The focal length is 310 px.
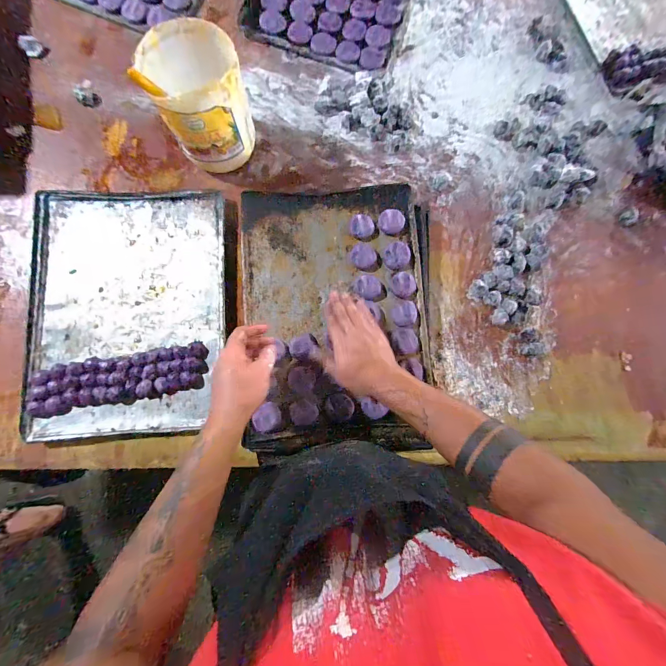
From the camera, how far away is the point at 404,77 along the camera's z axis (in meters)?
0.665

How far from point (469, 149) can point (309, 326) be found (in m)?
0.517

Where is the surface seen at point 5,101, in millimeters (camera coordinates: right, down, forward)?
(-622, -439, 582)

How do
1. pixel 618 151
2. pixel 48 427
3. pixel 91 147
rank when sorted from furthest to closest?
pixel 618 151
pixel 91 147
pixel 48 427

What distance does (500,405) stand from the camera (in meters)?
0.587

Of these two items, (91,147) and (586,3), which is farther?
(586,3)

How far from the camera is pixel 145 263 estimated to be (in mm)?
575

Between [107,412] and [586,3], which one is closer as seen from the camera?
[107,412]

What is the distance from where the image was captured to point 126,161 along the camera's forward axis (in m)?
0.616

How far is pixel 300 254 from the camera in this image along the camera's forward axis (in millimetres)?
577

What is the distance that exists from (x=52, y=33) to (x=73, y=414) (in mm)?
767

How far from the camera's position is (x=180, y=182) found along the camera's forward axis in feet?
2.011

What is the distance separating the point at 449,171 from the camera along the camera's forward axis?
63.8cm

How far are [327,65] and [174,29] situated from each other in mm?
310

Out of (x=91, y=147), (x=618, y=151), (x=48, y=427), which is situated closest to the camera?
(x=48, y=427)

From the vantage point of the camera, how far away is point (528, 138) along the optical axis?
649mm

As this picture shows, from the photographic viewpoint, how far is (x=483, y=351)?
1.970 feet

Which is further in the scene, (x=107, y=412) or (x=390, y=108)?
(x=390, y=108)

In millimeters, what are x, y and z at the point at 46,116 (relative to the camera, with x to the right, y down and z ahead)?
(-569, -431, 610)

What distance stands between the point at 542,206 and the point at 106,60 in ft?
3.124

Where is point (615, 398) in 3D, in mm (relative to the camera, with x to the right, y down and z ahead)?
(657, 152, 712)

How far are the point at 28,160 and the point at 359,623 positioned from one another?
903 millimetres

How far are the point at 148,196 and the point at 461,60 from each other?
734 mm
